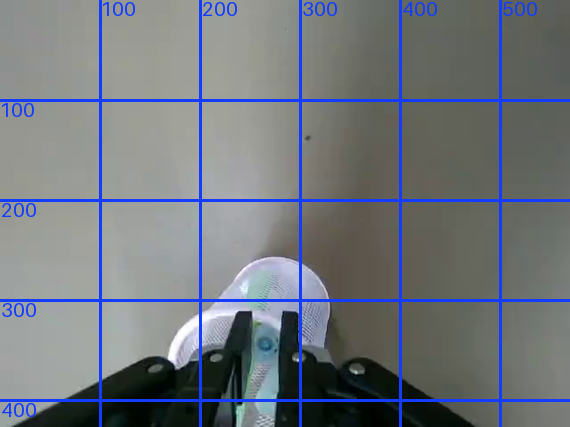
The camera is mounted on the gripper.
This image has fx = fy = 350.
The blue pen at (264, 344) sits 17.6 cm from the camera.
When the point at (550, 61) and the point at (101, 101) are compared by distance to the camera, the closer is the point at (550, 61).
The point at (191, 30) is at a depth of 24.9 cm.
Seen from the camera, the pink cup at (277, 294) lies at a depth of 21.9 cm.
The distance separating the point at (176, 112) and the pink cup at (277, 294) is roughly 15.8 cm.
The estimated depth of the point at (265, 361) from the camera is 17.4 cm.
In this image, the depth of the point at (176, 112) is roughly 26.5 cm.
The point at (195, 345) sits 19.1 cm from the camera.
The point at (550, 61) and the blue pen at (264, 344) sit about 24.1 cm from each other.
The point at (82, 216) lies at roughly 30.2 cm from the camera.
